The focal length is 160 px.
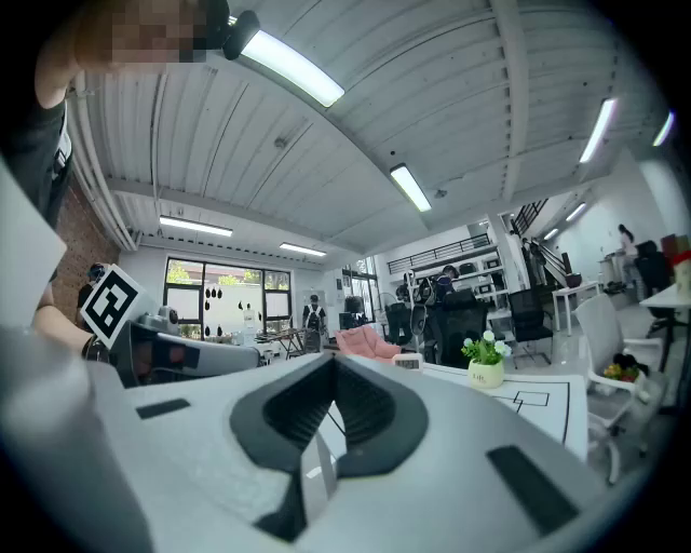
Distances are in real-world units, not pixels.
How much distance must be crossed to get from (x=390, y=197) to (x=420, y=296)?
67.18 inches

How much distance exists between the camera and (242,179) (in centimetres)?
186.1

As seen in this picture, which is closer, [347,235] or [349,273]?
[347,235]

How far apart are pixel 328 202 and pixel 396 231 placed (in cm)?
197.8

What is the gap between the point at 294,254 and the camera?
4.68 meters

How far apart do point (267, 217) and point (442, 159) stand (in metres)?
2.98

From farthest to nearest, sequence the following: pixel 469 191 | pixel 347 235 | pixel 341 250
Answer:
pixel 341 250 > pixel 347 235 > pixel 469 191

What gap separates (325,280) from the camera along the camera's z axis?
5417 mm

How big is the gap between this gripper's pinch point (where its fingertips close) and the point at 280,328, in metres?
4.99

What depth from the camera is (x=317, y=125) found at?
4.181 ft

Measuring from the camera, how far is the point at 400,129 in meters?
1.39

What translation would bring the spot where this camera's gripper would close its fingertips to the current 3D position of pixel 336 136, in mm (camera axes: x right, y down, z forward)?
(-2, -1459, 1238)

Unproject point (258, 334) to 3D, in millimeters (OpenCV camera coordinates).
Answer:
(-2190, 1606, 4165)

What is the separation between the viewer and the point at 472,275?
2551 mm

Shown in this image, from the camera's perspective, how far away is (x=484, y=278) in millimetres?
2575

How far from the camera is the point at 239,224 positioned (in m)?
2.81

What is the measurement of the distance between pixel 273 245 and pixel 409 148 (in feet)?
11.64

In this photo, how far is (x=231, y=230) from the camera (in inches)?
95.43

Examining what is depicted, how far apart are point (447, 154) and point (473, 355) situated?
2505mm

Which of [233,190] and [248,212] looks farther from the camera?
[248,212]

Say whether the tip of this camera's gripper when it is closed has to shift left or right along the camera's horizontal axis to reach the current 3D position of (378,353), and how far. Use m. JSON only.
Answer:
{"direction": "right", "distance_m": 0.549}

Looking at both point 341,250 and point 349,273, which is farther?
point 349,273

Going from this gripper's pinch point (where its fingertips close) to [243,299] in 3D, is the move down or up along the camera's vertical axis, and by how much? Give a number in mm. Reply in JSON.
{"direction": "down", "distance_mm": 574}

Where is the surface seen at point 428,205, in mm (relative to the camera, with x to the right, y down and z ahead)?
(1416, -1108, 2241)

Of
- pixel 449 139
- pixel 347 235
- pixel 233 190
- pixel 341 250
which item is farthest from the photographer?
pixel 341 250

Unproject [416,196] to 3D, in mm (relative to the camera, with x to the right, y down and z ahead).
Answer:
(1109, -1135, 2030)

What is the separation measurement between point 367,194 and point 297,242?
2.08 metres
